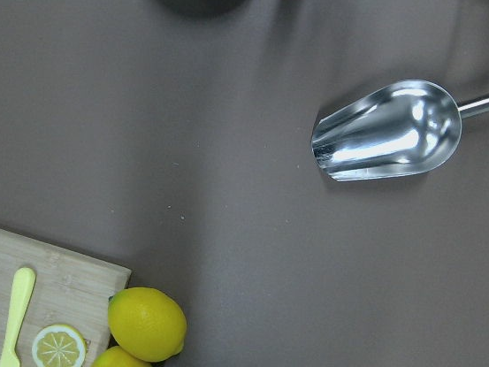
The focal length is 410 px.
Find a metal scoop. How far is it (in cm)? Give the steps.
Location: (401, 130)
Opposite edges: (410, 81), (421, 172)
Size in the image = √((421 − 410)² + (172 − 81)²) = 92 px
Real size ≈ 9.5 cm
Distance = focal length × real size / size in the image = 410 × 9.5 / 92 = 42.3 cm
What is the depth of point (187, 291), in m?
0.47
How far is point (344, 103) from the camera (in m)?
0.46
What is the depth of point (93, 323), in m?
0.45
